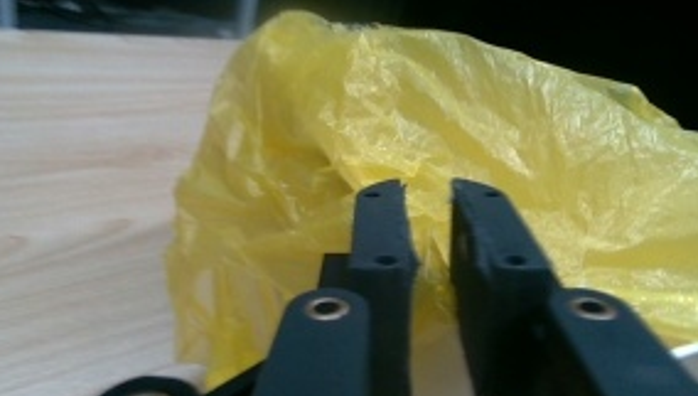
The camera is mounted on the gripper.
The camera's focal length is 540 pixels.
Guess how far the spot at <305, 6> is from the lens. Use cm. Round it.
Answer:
Its depth is about 236 cm.
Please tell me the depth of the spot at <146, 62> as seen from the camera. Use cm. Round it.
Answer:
The depth is 44 cm.
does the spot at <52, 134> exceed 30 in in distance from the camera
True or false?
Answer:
False
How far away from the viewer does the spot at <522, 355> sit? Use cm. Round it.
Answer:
8 cm.
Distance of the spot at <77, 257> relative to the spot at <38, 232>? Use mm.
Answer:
I'd say 25 mm.
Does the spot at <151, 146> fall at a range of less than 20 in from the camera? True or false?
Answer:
True
